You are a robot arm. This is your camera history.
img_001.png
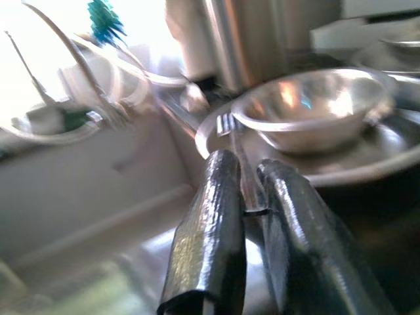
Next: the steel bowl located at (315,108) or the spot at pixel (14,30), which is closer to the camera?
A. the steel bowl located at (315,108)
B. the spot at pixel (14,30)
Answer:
A. the steel bowl located at (315,108)
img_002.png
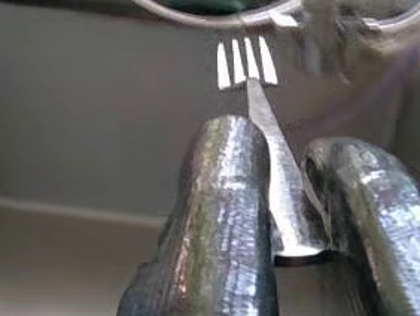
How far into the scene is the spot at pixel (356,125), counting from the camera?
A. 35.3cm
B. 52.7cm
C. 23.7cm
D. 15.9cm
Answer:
B. 52.7cm
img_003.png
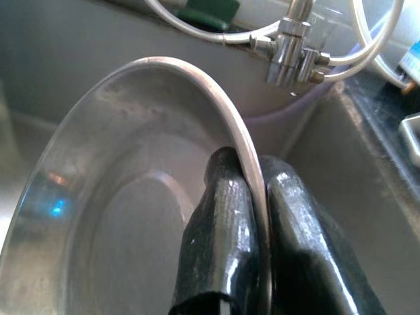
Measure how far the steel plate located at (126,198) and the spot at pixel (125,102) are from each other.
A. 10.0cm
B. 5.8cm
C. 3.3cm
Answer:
B. 5.8cm
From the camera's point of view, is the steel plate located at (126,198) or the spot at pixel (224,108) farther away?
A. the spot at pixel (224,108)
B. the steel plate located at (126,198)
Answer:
B. the steel plate located at (126,198)
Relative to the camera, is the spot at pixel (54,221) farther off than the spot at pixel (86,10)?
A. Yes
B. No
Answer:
B. No
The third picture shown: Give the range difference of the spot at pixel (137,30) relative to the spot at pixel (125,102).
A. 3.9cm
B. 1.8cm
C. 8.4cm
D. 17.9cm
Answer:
D. 17.9cm
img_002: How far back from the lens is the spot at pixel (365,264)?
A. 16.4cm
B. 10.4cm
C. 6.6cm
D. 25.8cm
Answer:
C. 6.6cm
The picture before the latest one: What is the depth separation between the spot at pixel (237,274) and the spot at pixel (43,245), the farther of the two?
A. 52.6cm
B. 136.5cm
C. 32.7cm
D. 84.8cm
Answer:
A. 52.6cm
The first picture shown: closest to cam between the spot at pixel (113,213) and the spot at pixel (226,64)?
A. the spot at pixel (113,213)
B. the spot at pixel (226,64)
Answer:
B. the spot at pixel (226,64)
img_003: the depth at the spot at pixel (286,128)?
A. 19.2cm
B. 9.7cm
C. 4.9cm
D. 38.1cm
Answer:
D. 38.1cm
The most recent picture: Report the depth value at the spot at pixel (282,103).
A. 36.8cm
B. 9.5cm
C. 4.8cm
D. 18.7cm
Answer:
A. 36.8cm
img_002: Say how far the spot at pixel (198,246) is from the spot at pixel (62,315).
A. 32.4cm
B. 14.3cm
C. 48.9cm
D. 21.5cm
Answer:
C. 48.9cm
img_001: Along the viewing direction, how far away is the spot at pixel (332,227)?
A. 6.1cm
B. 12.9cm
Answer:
A. 6.1cm
